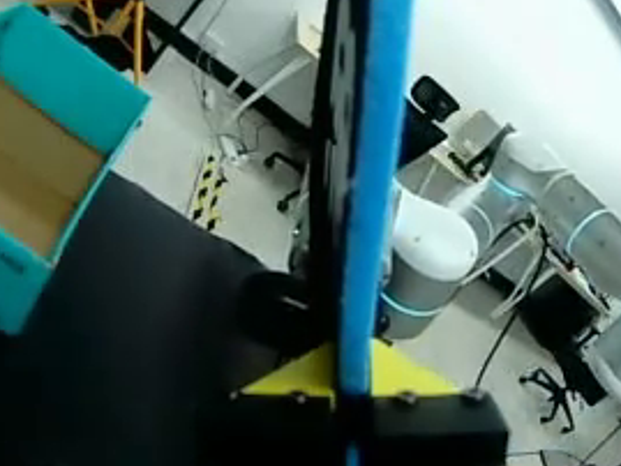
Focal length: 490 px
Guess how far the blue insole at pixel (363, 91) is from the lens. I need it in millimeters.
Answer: around 76 mm
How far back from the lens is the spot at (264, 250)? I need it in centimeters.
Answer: around 251.7 cm
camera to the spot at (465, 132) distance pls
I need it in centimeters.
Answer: around 379.1 cm
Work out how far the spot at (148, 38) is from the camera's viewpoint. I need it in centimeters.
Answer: around 304.5 cm
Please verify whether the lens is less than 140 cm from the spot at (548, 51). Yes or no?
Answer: no
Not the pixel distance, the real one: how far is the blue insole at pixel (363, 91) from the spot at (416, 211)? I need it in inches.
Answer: around 18.1 in
